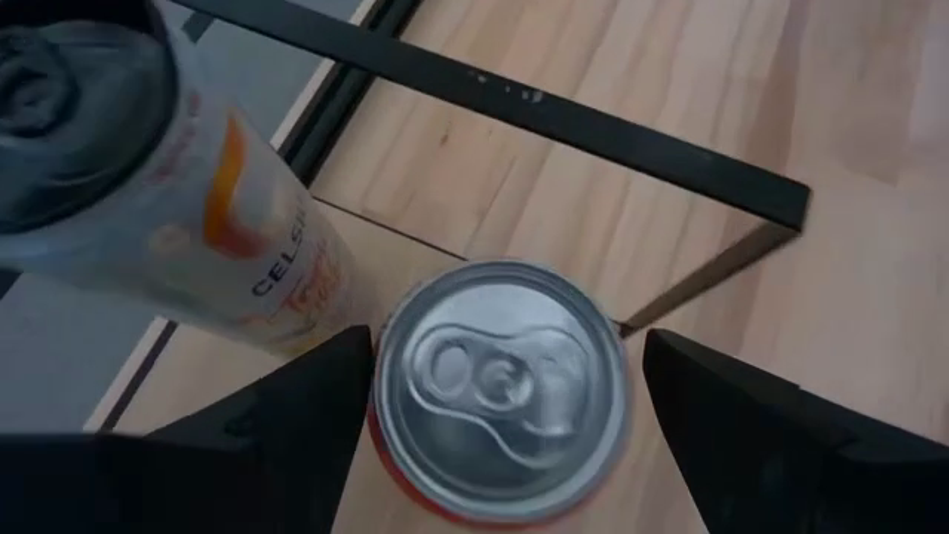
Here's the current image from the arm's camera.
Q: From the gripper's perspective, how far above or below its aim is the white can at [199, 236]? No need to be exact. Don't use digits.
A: up one inch
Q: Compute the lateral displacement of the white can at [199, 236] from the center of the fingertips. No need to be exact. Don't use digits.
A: left three inches
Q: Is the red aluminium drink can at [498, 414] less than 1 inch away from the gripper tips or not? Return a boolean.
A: true
